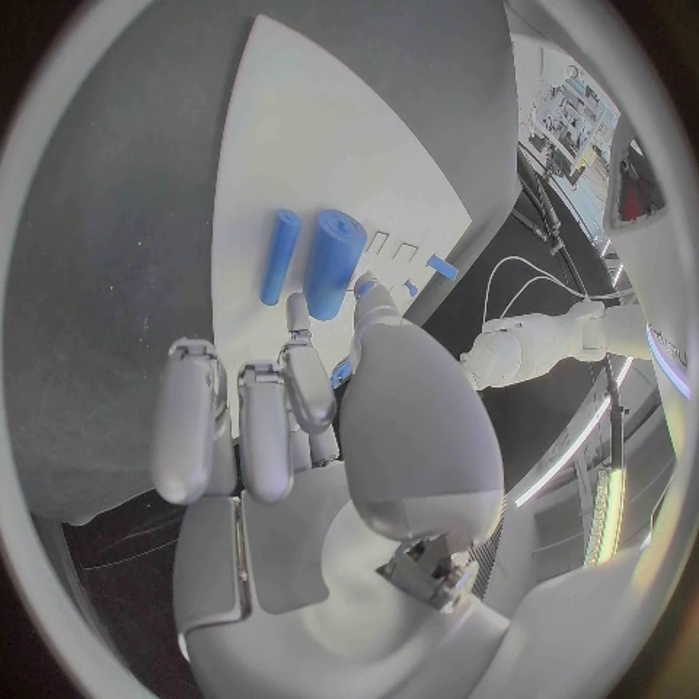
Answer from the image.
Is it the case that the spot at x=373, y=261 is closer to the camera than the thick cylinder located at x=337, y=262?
no
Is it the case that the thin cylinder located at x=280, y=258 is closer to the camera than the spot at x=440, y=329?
yes
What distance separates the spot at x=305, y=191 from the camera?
10 centimeters
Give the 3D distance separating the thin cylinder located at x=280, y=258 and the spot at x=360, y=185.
7 centimeters
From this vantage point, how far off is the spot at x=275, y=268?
11 centimeters
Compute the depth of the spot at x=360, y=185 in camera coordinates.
12 centimeters
